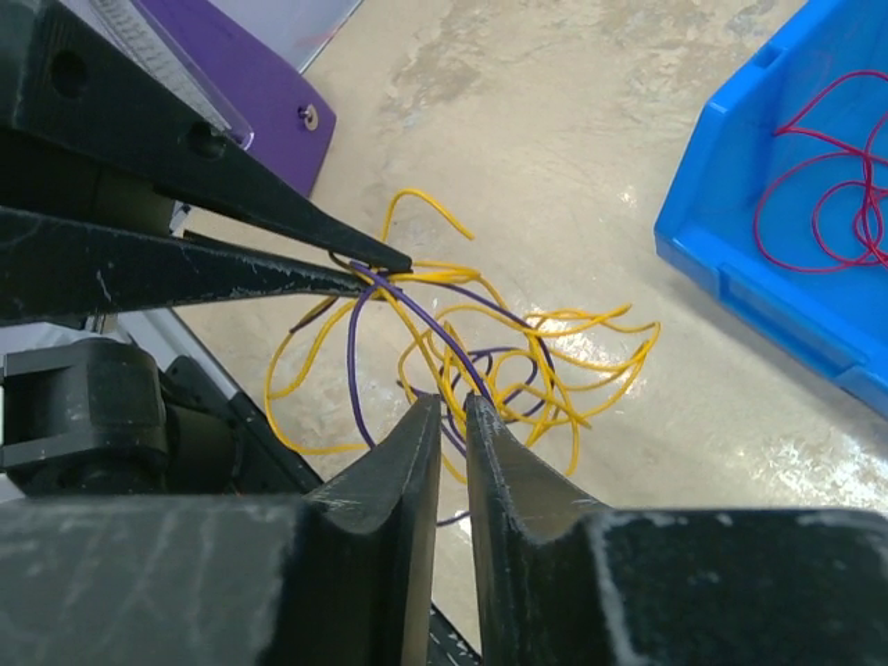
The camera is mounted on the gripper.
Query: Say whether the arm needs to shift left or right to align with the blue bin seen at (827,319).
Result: Right
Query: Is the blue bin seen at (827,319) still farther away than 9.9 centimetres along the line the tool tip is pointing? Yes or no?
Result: No
